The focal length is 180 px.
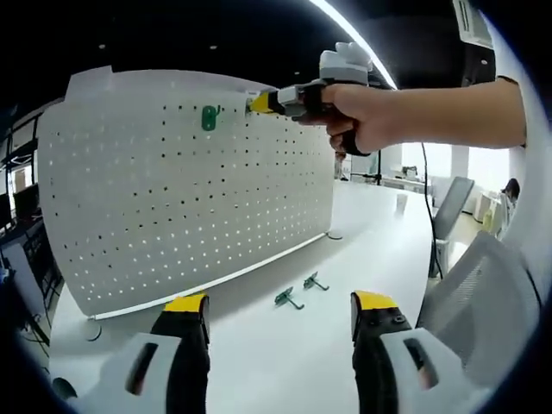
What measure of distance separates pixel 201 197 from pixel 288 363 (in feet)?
0.939

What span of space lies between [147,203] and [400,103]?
0.349 meters

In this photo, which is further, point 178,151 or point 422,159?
point 422,159

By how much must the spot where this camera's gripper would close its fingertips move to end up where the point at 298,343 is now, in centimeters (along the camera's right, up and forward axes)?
(3.2, -14.0, 8.7)

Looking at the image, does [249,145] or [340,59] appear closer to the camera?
[340,59]

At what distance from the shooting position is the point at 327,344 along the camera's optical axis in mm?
205

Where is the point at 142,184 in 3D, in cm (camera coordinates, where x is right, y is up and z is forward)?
(-20.2, 4.0, 21.4)

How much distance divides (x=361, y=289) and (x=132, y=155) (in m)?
0.468

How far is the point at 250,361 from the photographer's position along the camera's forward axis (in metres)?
0.178

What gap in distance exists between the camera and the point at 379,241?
20.70 inches

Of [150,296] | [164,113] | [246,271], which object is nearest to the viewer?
[164,113]

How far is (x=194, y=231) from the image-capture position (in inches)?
11.44

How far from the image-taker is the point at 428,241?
1.601ft

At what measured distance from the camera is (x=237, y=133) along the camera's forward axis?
0.305 meters

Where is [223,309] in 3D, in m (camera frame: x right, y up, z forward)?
(-0.096, -0.171, 0.275)

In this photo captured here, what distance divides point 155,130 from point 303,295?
14.86 inches

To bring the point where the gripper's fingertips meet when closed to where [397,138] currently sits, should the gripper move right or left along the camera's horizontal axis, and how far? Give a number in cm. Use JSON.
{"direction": "right", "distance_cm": 12.8}

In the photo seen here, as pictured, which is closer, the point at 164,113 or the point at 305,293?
the point at 164,113

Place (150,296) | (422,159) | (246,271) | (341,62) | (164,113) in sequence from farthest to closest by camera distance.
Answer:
(422,159)
(246,271)
(150,296)
(164,113)
(341,62)

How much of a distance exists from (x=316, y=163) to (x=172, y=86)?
0.390 meters

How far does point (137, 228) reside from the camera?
21.9 cm

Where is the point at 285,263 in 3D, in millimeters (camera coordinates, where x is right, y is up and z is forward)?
(15, -127, 429)

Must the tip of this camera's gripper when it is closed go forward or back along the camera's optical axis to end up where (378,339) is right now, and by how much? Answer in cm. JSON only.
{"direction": "back", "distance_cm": 7.0}

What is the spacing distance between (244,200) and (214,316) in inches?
8.77

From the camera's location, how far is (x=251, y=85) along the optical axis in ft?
9.117

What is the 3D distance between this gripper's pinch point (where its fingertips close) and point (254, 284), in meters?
0.251

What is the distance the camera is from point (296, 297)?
1.018ft
